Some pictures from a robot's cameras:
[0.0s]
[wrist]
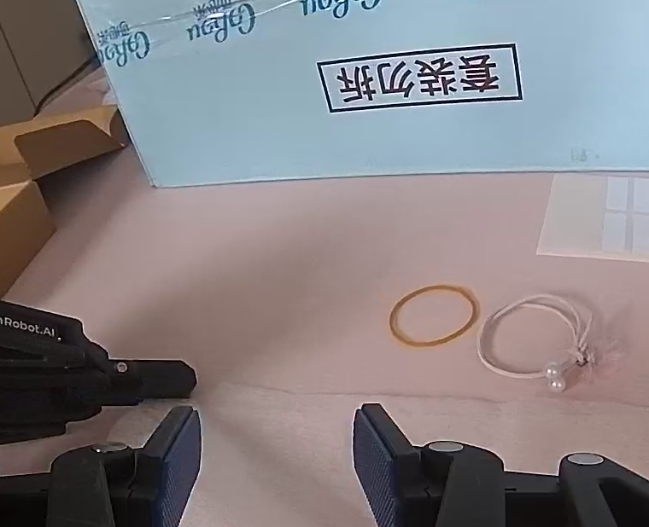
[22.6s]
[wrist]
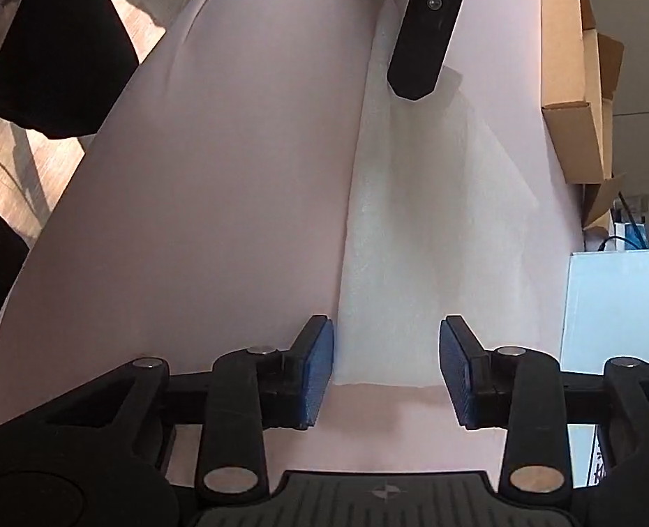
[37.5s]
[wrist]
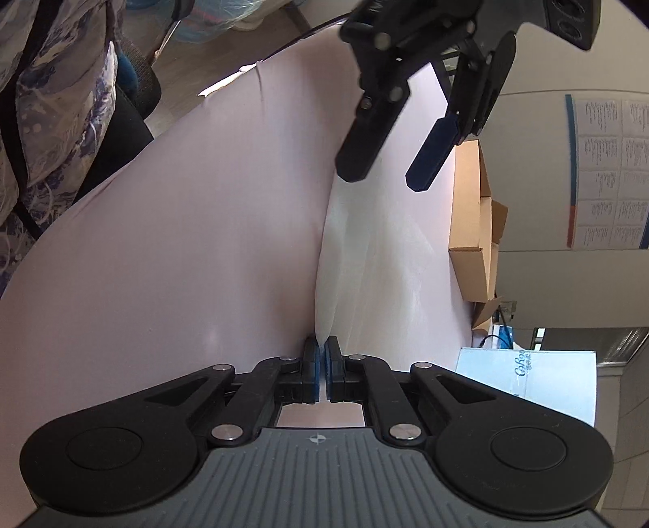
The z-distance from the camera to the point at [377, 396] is 0.073 m.
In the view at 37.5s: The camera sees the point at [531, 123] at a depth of 1.161 m.
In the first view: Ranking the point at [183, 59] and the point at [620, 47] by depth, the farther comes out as the point at [183, 59].
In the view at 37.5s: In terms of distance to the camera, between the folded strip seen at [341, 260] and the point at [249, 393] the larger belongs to the folded strip seen at [341, 260].
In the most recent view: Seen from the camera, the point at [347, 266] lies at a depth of 0.192 m.
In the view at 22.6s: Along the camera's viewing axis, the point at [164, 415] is 0.088 m out.
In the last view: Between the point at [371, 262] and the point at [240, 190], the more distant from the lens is the point at [371, 262].
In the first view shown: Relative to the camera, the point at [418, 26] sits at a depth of 0.367 m.
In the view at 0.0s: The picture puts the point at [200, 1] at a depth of 0.399 m.
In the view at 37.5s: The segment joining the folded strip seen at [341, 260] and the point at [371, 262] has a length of 0.040 m.
